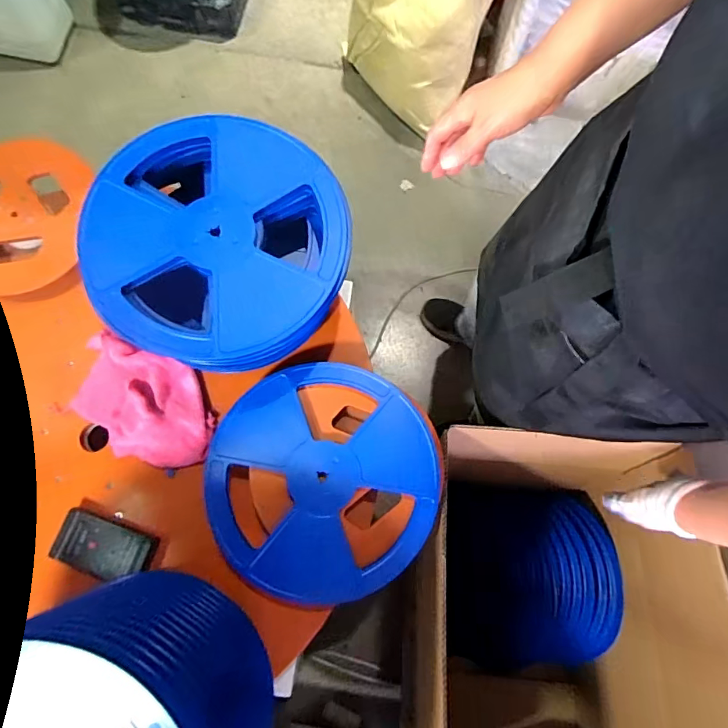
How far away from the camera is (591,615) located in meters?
0.827

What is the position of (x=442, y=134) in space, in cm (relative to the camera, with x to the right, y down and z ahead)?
(8.0, -23.4, 46.6)

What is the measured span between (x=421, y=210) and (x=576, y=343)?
1001 mm

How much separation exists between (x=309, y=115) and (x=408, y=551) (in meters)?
1.260

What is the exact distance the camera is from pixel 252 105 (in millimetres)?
1362

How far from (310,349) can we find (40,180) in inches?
20.71

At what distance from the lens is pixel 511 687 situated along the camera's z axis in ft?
3.285

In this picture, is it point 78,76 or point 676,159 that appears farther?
point 78,76

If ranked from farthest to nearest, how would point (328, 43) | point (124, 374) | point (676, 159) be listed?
point (328, 43), point (124, 374), point (676, 159)

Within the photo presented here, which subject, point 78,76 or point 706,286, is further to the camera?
point 78,76

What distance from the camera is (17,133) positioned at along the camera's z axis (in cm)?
122.1

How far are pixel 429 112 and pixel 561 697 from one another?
143.3cm

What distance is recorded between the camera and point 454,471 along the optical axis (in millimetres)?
1017

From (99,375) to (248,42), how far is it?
120.5 centimetres

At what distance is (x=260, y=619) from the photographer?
62.0cm

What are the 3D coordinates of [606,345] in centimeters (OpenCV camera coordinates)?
(20.3, -1.5, 38.3)

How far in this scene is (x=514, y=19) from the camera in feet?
3.418

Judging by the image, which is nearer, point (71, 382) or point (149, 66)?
point (71, 382)

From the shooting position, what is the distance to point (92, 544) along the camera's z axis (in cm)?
62.9

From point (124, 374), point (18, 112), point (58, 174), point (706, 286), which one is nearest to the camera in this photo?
point (706, 286)

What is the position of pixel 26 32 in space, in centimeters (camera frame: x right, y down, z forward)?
(-91.5, -90.1, 124.1)

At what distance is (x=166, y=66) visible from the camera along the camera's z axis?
4.464 feet

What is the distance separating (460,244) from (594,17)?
93.8cm
